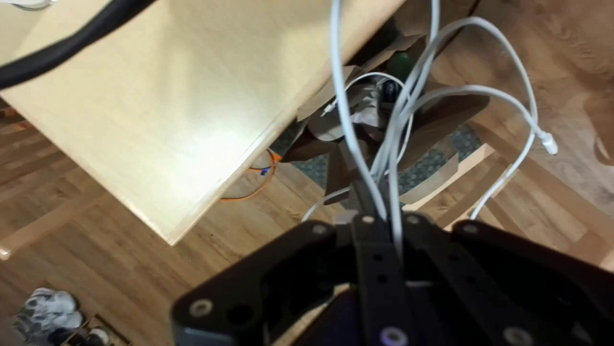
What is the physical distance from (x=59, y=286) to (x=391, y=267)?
2.201 m

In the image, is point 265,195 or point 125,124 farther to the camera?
point 265,195

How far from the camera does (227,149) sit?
64.8 cm

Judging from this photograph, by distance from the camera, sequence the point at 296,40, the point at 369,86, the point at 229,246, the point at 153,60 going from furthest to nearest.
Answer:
1. the point at 229,246
2. the point at 369,86
3. the point at 153,60
4. the point at 296,40

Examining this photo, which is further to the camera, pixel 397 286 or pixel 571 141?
pixel 571 141

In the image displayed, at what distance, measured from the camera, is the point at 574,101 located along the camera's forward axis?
1243 mm

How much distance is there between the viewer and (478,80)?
1.276 m

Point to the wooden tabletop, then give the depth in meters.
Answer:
(144, 96), 0.640 meters

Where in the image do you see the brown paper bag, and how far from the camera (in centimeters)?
(448,113), 56.2 centimeters

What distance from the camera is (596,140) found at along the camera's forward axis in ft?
4.177

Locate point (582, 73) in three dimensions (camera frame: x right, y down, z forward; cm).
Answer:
(93.8, -34.7, 121.1)

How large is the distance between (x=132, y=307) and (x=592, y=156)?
6.985ft

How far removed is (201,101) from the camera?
62.8 cm

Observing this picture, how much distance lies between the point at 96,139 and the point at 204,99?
239mm

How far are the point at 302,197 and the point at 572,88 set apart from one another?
106.6cm

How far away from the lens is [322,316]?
8.6 cm

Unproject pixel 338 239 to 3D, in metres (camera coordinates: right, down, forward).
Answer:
(0.011, 0.023, 0.125)

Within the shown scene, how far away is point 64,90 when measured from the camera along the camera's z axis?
660 millimetres

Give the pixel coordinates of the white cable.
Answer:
(342,91)

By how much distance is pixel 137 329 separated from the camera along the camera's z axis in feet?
6.008
